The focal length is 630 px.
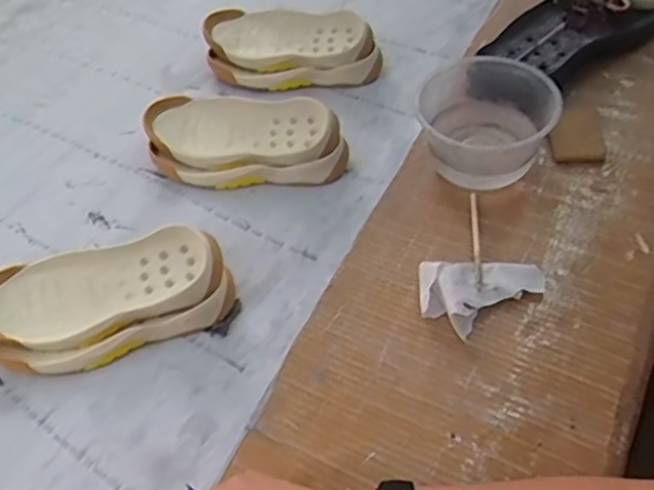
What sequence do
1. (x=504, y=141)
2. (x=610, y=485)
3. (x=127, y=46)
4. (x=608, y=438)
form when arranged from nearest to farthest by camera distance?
(x=610, y=485) < (x=608, y=438) < (x=504, y=141) < (x=127, y=46)

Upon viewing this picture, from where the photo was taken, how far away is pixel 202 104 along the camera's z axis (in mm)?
740

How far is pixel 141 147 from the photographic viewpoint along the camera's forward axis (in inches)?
29.41

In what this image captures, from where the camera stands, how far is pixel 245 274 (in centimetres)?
62.2

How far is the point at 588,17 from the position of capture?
73.2cm

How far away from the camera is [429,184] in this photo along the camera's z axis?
63.5 cm

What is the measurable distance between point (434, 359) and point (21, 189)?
0.51 m

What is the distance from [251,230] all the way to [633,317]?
1.222 feet

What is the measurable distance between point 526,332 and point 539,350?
1.8 cm

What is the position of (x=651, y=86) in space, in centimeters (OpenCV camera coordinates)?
(38.2, -18.7, 73.6)

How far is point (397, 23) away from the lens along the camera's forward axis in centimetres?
86.4

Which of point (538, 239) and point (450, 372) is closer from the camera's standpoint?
point (450, 372)

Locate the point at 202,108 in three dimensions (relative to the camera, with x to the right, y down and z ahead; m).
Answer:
(-0.146, -0.161, 0.738)

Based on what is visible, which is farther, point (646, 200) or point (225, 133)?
point (225, 133)

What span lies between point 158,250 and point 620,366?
1.349 ft

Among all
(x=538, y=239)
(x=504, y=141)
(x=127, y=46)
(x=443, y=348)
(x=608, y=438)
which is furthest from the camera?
(x=127, y=46)

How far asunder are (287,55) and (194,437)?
486 mm

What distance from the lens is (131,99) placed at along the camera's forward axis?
0.82 metres

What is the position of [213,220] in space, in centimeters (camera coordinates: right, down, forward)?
(-12.2, -2.6, 67.3)

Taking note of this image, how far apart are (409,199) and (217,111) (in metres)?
0.26

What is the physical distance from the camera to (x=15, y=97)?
0.83 m

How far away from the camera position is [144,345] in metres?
0.58
